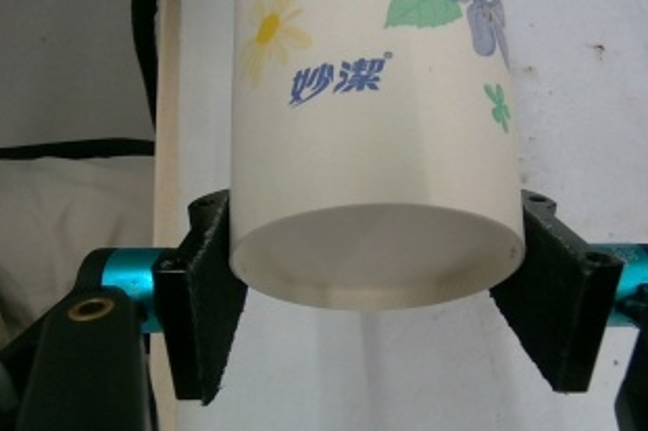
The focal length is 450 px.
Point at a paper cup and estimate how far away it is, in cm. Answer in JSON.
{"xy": [376, 198], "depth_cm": 6.1}
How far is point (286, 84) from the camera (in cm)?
6.8
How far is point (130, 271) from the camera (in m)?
0.07
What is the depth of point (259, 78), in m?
0.07
